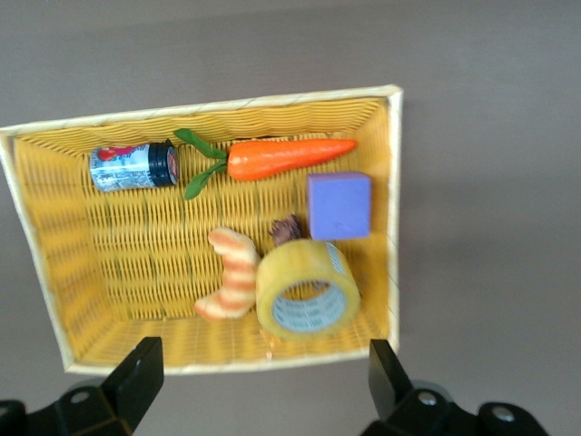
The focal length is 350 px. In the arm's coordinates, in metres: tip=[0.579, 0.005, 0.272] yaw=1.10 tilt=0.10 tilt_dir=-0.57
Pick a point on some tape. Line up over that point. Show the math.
Tape: at (307, 292)
Going straight down, the gripper lands at: (282, 227)
Gap right in the image ≈ 0.029 m
Gap up in the image ≈ -0.090 m
Image right, in the arm's axes = (cos(yaw), sin(yaw)) = (cos(1.10), sin(1.10)) = (0.454, 0.891)
Image up, in the arm's axes = (-sin(yaw), cos(yaw)) = (-0.891, 0.454)
Move = gap right · image right + gap up · image up = 0.029 · (0.454, 0.891) + (-0.090) · (-0.891, 0.454) = (0.093, -0.015) m
Target = tip + move = (0.579, 0.005) + (0.093, -0.015) = (0.672, -0.010) m
Distance to move = √(0.093² + (-0.015)²) = 0.094 m
Lined up before the move (within 0.02 m)? 0.094 ≥ 0.02, so no
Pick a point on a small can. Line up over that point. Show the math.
Small can: at (148, 165)
Going straight down, the gripper lands at: (282, 227)
Gap right in the image ≈ -0.135 m
Gap up in the image ≈ 0.073 m
Image right, in the arm's axes = (cos(yaw), sin(yaw)) = (cos(1.10), sin(1.10)) = (0.454, 0.891)
Image up, in the arm's axes = (-sin(yaw), cos(yaw)) = (-0.891, 0.454)
Move = gap right · image right + gap up · image up = -0.135 · (0.454, 0.891) + 0.073 · (-0.891, 0.454) = (-0.126, -0.087) m
Target = tip + move = (0.579, 0.005) + (-0.126, -0.087) = (0.453, -0.082) m
Distance to move = √((-0.126)² + (-0.087)²) = 0.153 m
Lined up before the move (within 0.02 m)? 0.153 ≥ 0.02, so no
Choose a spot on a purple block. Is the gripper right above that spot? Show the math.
Purple block: at (339, 195)
Going straight down, the gripper lands at: (282, 227)
Gap right in the image ≈ 0.060 m
Gap up in the image ≈ 0.041 m
Image right, in the arm's axes = (cos(yaw), sin(yaw)) = (cos(1.10), sin(1.10)) = (0.454, 0.891)
Image up, in the arm's axes = (-sin(yaw), cos(yaw)) = (-0.891, 0.454)
Move = gap right · image right + gap up · image up = 0.060 · (0.454, 0.891) + 0.041 · (-0.891, 0.454) = (-0.009, 0.072) m
Target = tip + move = (0.579, 0.005) + (-0.009, 0.072) = (0.570, 0.077) m
Distance to move = √((-0.009)² + 0.072²) = 0.073 m
Lined up (within 0.02 m)? 0.073 ≥ 0.02, so no
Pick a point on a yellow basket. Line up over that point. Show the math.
Yellow basket: at (125, 259)
Going straight down, the gripper lands at: (282, 227)
Gap right in the image ≈ -0.195 m
Gap up in the image ≈ -0.044 m
Image right, in the arm's axes = (cos(yaw), sin(yaw)) = (cos(1.10), sin(1.10)) = (0.454, 0.891)
Image up, in the arm's axes = (-sin(yaw), cos(yaw)) = (-0.891, 0.454)
Move = gap right · image right + gap up · image up = -0.195 · (0.454, 0.891) + (-0.044) · (-0.891, 0.454) = (-0.049, -0.194) m
Target = tip + move = (0.579, 0.005) + (-0.049, -0.194) = (0.530, -0.189) m
Distance to move = √((-0.049)² + (-0.194)²) = 0.200 m
Lined up before the move (within 0.02 m)? 0.200 ≥ 0.02, so no
